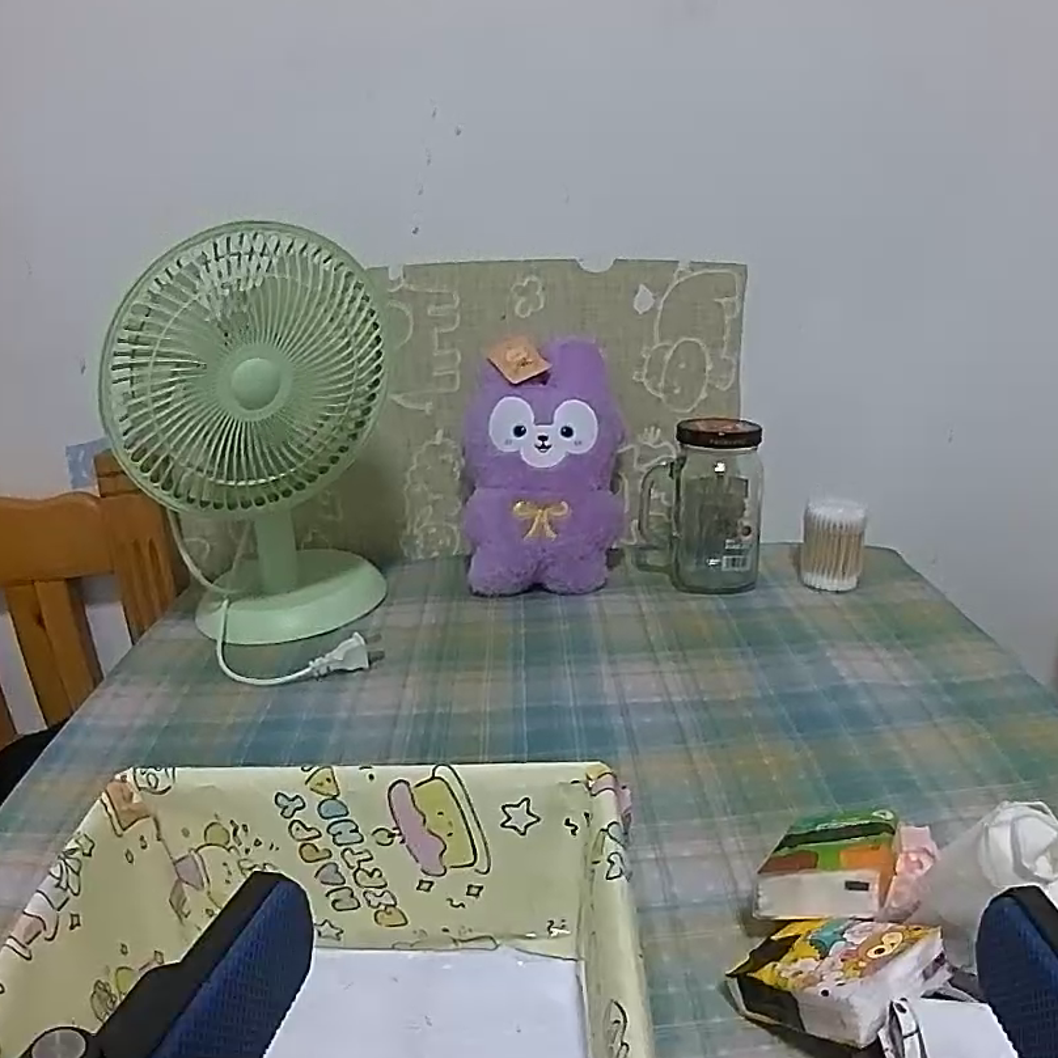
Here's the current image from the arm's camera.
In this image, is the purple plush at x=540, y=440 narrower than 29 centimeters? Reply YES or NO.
YES
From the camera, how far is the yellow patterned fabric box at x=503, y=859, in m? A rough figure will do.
0.29 meters
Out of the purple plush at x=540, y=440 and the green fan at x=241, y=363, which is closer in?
the green fan
